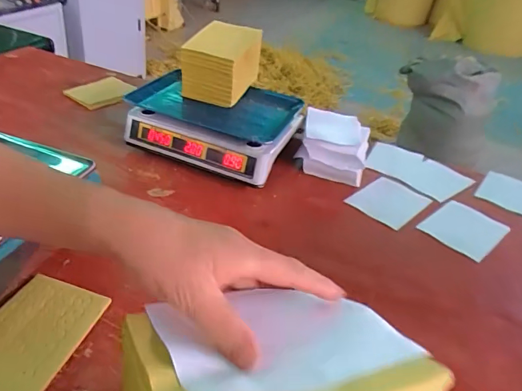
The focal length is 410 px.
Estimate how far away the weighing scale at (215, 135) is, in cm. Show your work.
Opposite edges: (127, 94), (286, 145)
Physical size ≈ 37.8 cm
Size in pixels = √((286 − 127)² + (145 − 94)²) = 167 px
Distance from the camera = focal length × physical size ÷ size in pixels = 410 × 37.8 ÷ 167 = 92.8 cm
